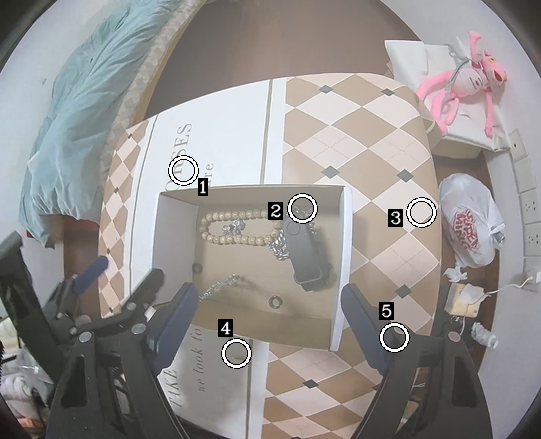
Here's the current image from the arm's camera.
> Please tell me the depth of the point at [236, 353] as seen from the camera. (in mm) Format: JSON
{"result_mm": 223}
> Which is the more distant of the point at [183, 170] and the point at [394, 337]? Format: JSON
{"result": "point at [183, 170]"}
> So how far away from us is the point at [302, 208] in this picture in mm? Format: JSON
{"result_mm": 211}
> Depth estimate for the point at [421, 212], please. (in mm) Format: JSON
{"result_mm": 175}
